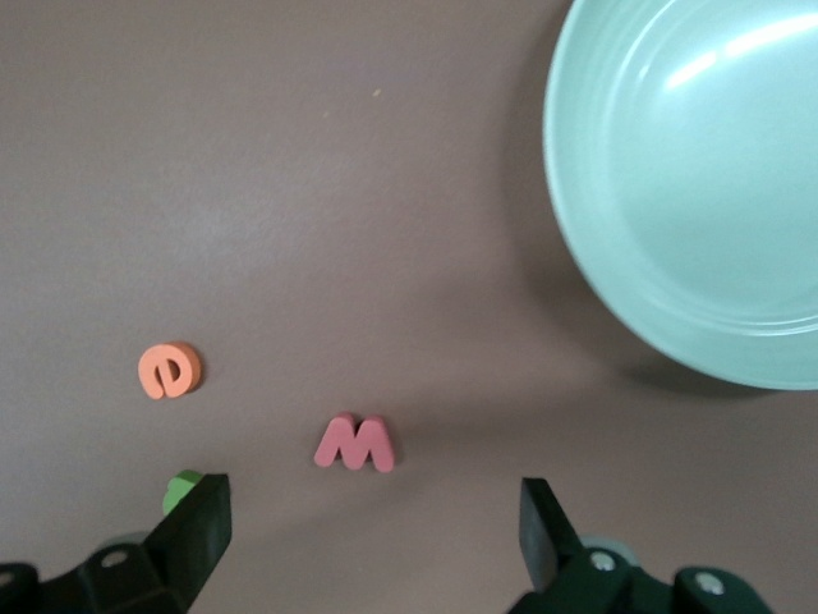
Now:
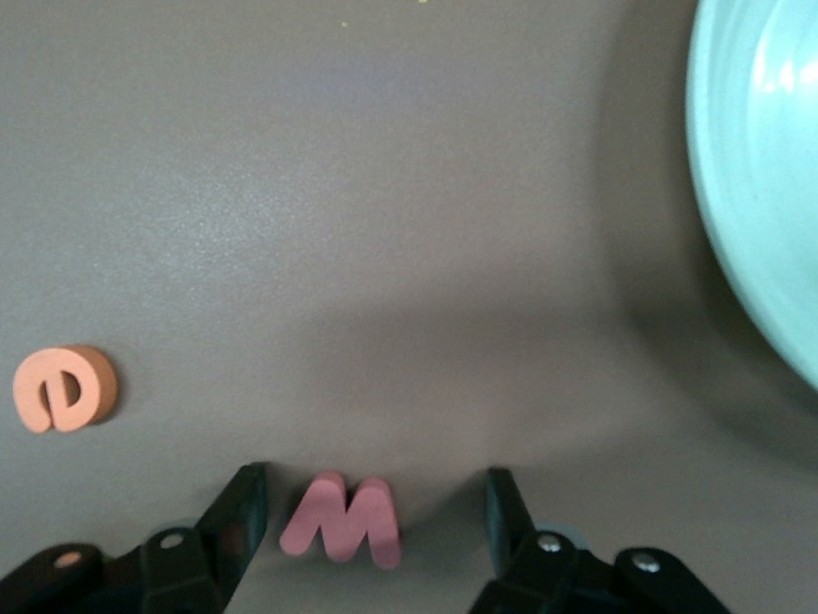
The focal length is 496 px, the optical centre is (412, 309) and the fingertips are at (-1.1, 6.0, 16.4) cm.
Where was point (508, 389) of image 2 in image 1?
[458, 351]
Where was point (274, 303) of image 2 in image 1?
[297, 305]
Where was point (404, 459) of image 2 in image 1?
[392, 401]
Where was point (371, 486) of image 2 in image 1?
[371, 420]
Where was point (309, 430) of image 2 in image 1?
[328, 385]
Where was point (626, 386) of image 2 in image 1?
[537, 340]
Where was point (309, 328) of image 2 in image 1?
[322, 319]
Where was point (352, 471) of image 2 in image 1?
[358, 410]
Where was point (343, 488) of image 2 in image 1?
[352, 422]
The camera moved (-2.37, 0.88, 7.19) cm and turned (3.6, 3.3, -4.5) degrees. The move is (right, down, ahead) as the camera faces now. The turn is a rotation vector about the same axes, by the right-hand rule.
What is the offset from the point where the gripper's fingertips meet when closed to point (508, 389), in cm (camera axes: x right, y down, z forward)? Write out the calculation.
Same point in image 1: (458, 351)
Lens distortion: small
Corrected for the turn = (458, 351) rotated by (-3.6, -3.3, 4.5) degrees = (425, 385)
Parallax in x = 425 - 508 = -83 px
Pixels from centre = 425 - 412 = 13 px
Depth = (focal length · move right - pixels from centre · move ahead) / parallax = (496 · (-2.37) - 13 · 7.19) / (-83) = (-1175.52 - 93.47) / (-83) = -1268.99 / (-83) = 15.3 cm
Right of the camera = (x - centre x) · depth / focal length = (508 - 412) · 15.3 / 496 = 3.0 cm
Down from the camera = (y - centre y) · depth / focal length = (389 - 309) · 15.3 / 496 = 2.5 cm
Offset = (right, down, depth) - fingertips = (3.0, 2.5, 15.3) - (-1.1, 6.0, 16.4) = (4.1, -3.5, -1.1) cm
Would closing now pinch that exact spot? no
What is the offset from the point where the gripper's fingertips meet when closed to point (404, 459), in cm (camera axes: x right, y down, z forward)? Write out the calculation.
Same point in image 1: (392, 401)
Lens distortion: small
Corrected for the turn = (392, 401) rotated by (-3.6, -3.3, 4.5) degrees = (354, 431)
Parallax in x = 354 - 404 = -50 px
Pixels from centre = 354 - 412 = -58 px
Depth = (focal length · move right - pixels from centre · move ahead) / parallax = (496 · (-2.37) - (-58) · 7.19) / (-50) = (-1175.52 - (-417.02)) / (-50) = -758.5 / (-50) = 15.2 cm
Right of the camera = (x - centre x) · depth / focal length = (404 - 412) · 15.2 / 496 = -0.2 cm
Down from the camera = (y - centre y) · depth / focal length = (459 - 309) · 15.2 / 496 = 4.6 cm
Offset = (right, down, depth) - fingertips = (-0.2, 4.6, 15.2) - (-1.1, 6.0, 16.4) = (0.9, -1.4, -1.2) cm
Would closing now pinch that exact spot? maybe
